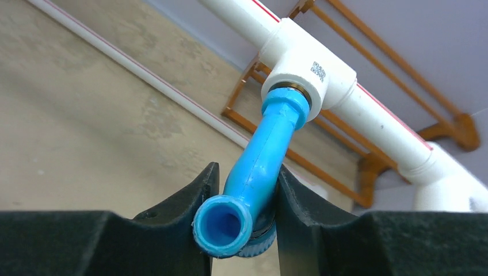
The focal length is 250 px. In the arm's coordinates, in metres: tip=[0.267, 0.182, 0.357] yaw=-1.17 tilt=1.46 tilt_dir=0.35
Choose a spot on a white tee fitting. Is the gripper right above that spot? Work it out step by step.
White tee fitting: pixel (311, 72)
Spot straight below the gripper: (245, 167)
Gap right in the image: about 0.020 m
Gap up in the image: about 0.046 m
Image right, in the arm's axes = (cos(yaw), sin(yaw)) = (cos(-1.17), sin(-1.17)) = (0.390, -0.921)
Image up, in the arm's axes = (-sin(yaw), cos(yaw)) = (0.921, 0.390)
Move = gap right * image right + gap up * image up = 0.020 * (0.390, -0.921) + 0.046 * (0.921, 0.390) = (0.050, 0.000) m
New position = tip + move = (0.267, 0.182) + (0.050, 0.000) = (0.317, 0.182) m
Length of the move = sqrt(0.050^2 + 0.000^2) = 0.050 m
Lined up (within 0.02 m)? 0.050 >= 0.02, so no
